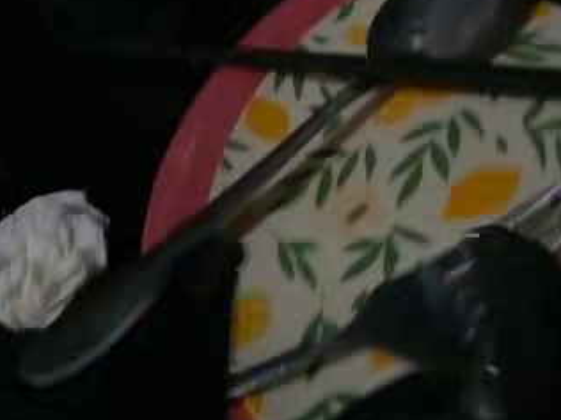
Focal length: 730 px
The camera sees the spoon at pixel <299, 139> at a depth of 22 centimeters.
Ranking point <229, 296> and point <94, 268> by depth, the farther comes out as point <94, 268>.
Of the two, point <55, 15> and point <292, 243>, the one nearest the camera is point <292, 243>.
Comparing point <510, 273> and point <242, 328>, the smaller distance from the camera belongs to point <510, 273>.
Point <45, 383> is at a depth of 21 centimeters.
